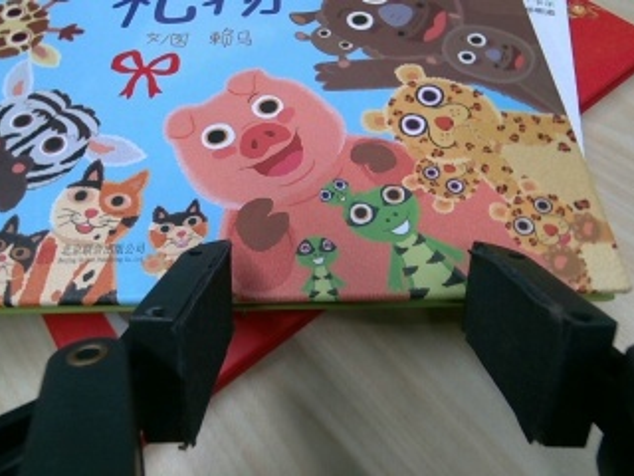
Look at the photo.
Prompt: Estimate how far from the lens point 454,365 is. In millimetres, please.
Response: 130

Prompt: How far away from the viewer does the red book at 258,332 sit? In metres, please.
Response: 0.130

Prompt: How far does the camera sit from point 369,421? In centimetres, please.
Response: 12.4

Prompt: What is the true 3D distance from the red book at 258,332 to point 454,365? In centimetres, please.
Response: 6.0

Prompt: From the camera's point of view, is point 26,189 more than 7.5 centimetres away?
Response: Yep

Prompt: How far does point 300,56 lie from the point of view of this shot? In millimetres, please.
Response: 157

